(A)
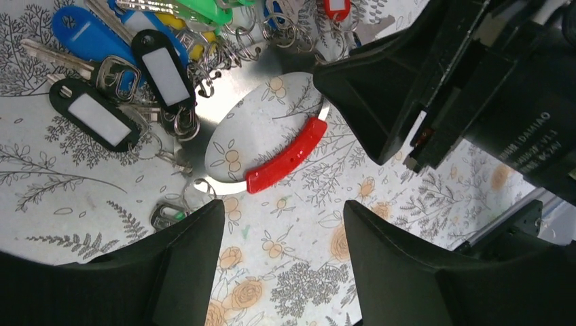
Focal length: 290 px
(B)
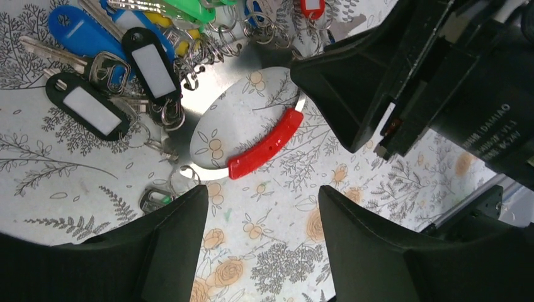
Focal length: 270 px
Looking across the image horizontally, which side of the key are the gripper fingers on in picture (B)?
Right
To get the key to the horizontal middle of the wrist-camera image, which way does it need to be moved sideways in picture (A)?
Right
